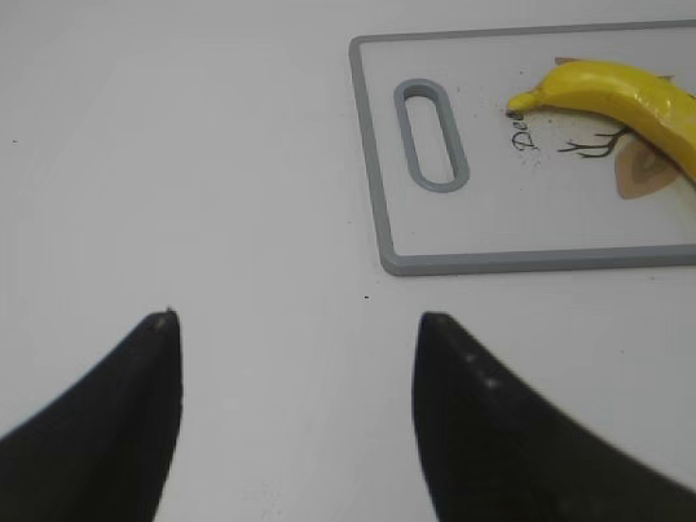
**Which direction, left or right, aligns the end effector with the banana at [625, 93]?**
right

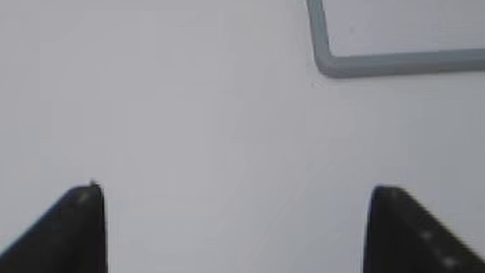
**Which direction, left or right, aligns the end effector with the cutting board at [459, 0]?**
right

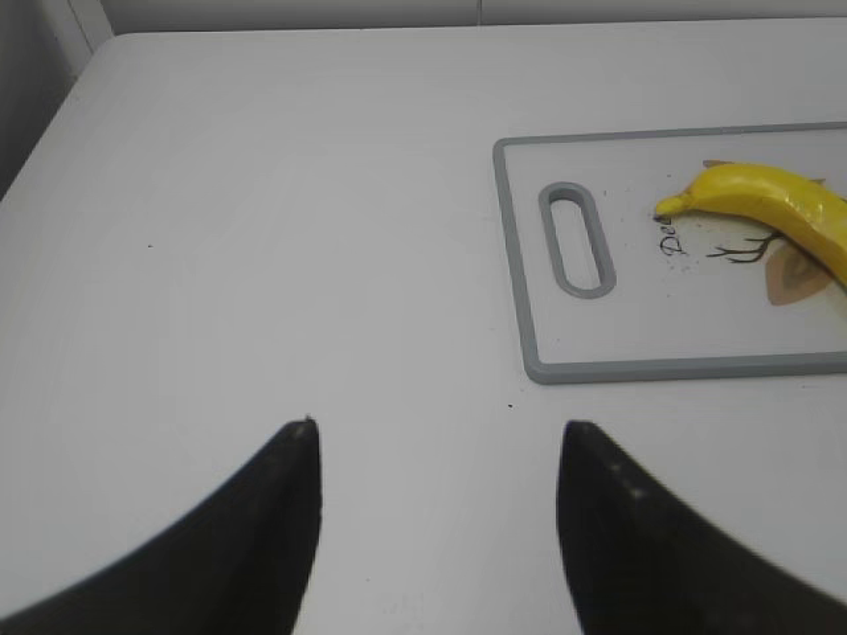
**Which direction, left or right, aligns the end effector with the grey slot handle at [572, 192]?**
right

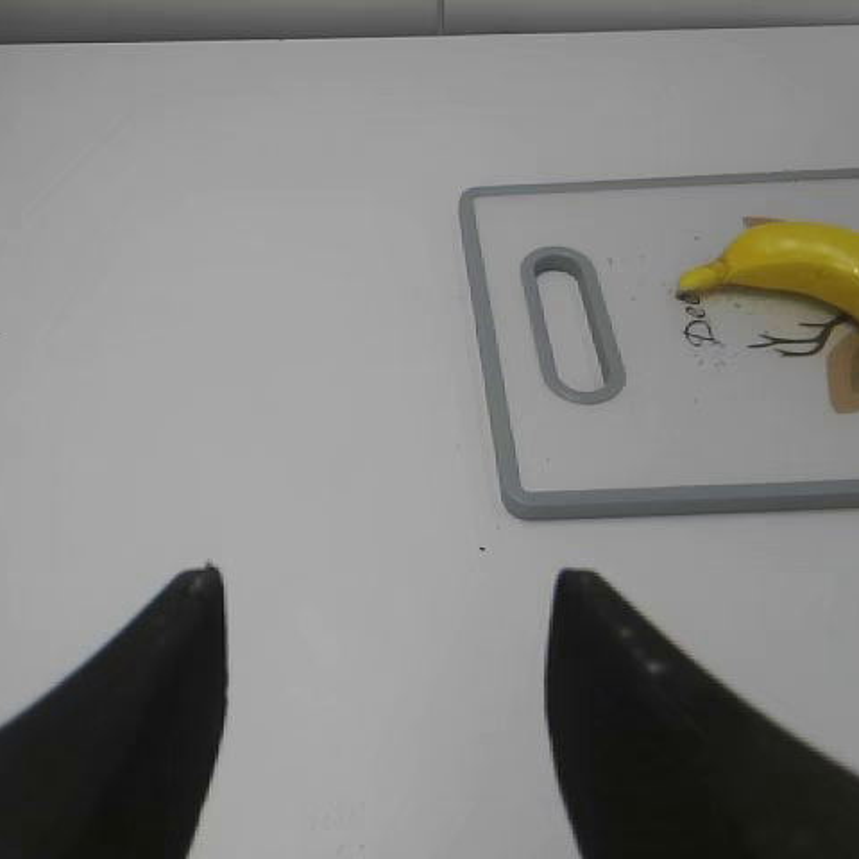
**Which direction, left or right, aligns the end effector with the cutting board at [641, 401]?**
right

